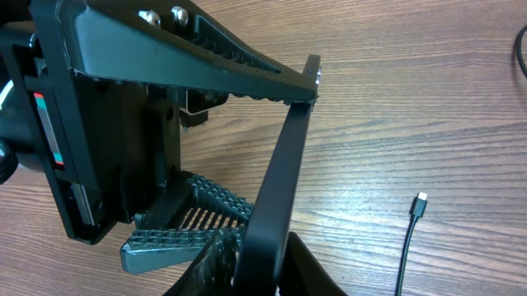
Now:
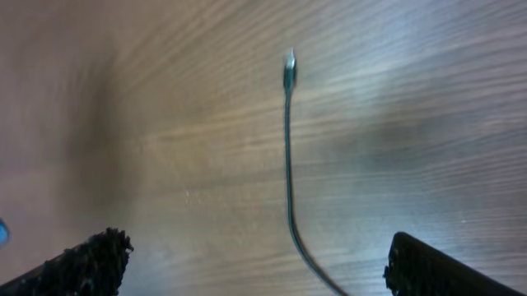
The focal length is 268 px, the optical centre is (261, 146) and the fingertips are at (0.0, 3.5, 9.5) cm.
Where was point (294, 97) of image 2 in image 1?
[417, 224]
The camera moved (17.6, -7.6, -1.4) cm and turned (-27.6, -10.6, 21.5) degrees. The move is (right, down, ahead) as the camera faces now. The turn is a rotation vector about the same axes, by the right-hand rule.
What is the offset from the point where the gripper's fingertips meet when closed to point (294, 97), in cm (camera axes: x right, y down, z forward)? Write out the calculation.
Match in image 1: (417, 224)
Lens distortion: small
With the camera's turn undone = (417, 224) rotated by (27.6, 10.6, -21.5) degrees = (494, 11)
Disparity in x = 494 − 294 = 200 px
Pixels from centre = 494 − 261 = 233 px
Depth = (focal length × move right − pixels from centre × move ahead) ÷ disparity = (268 × 17.6 − 233 × (-1.4)) ÷ 200 = (4716.8 − (-326.2)) ÷ 200 = 5043 ÷ 200 = 25.2 cm
Right of the camera = (x − centre x) × depth ÷ focal length = (294 − 261) × 25.2 ÷ 268 = 3.1 cm
Down from the camera = (y − centre y) × depth ÷ focal length = (97 − 146) × 25.2 ÷ 268 = -4.6 cm
Offset = (right, down, depth) − fingertips = (3.1, -4.6, 25.2) − (0.0, 3.5, 9.5) = (3.1, -8.1, 15.7) cm
Between the fingers? no
